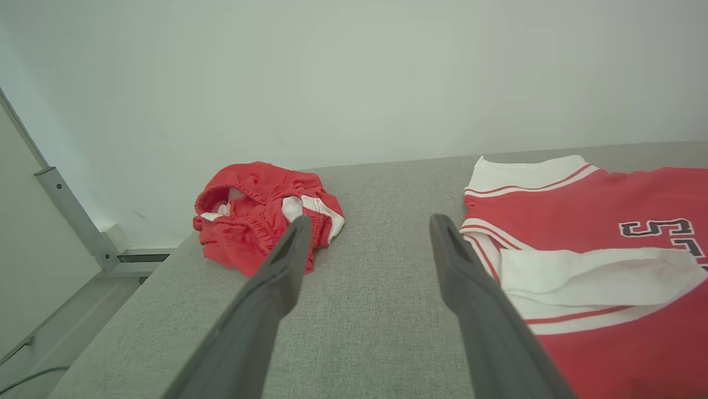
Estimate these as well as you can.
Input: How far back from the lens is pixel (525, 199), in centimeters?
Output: Roughly 31.2 centimeters.
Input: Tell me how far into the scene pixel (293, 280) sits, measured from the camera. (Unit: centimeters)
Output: Roughly 8.7 centimeters.
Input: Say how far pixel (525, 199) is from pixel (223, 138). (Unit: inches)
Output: Roughly 26.2 inches.
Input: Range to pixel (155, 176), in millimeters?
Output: Roughly 807 millimeters.
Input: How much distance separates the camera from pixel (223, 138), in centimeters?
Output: Roughly 72.7 centimeters.
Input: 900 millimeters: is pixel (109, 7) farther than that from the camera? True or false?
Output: False.
